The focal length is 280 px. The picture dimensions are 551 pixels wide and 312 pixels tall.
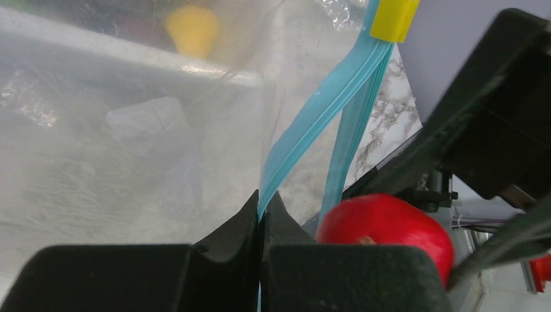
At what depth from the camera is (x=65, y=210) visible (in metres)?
0.28

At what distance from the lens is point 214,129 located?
0.38 m

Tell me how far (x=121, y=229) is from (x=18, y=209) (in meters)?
0.09

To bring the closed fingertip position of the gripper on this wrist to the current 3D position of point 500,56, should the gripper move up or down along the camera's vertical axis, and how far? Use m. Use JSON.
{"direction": "up", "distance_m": 0.071}

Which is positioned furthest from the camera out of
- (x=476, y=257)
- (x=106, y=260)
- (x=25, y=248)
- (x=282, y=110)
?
(x=282, y=110)

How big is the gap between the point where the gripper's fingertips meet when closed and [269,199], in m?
0.04

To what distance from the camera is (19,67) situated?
0.27 meters

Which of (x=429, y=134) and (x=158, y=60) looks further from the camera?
(x=158, y=60)

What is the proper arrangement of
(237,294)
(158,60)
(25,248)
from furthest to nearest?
(25,248) → (158,60) → (237,294)

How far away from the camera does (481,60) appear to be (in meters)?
0.15

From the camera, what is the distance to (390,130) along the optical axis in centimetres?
64.5

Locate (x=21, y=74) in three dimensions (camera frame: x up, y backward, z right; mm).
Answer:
(82, -266, -246)

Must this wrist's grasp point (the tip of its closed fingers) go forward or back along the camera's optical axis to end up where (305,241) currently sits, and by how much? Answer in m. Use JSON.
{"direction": "back", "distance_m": 0.069}

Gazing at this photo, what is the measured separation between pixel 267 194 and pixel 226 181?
0.928ft

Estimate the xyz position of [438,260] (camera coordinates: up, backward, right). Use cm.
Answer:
(-4.5, -12.6, 7.2)

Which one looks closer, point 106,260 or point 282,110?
point 106,260

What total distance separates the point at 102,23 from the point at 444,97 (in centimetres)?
33.0

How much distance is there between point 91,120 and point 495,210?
35.57 inches

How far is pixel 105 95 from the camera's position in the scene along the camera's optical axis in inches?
12.10

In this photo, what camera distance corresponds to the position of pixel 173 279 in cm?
3.1

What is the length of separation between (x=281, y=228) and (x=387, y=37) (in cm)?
7.3

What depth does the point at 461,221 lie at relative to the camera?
791 millimetres

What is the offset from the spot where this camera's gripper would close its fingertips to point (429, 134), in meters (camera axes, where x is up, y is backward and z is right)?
(0.032, -0.007, 0.092)

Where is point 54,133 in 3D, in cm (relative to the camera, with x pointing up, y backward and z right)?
(2.6, -27.8, -22.3)

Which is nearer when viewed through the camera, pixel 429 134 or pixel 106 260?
pixel 106 260

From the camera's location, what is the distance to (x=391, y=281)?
0.102 ft

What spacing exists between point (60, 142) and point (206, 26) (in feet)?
0.67
